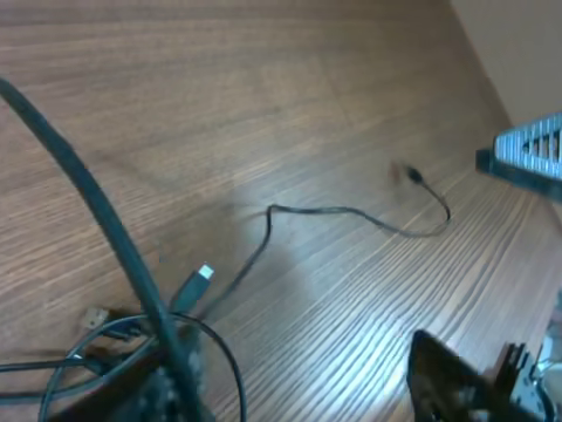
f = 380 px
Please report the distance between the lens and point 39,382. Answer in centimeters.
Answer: It's about 21.0cm away.
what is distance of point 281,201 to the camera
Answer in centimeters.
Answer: About 33.8cm.
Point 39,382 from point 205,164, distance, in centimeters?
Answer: About 17.4cm apart.
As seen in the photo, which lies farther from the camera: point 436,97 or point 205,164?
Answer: That would be point 436,97.
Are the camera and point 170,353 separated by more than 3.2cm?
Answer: Yes
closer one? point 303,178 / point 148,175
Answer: Pretty sure it's point 148,175.
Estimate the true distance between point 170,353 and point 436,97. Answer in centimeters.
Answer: ~58.6cm
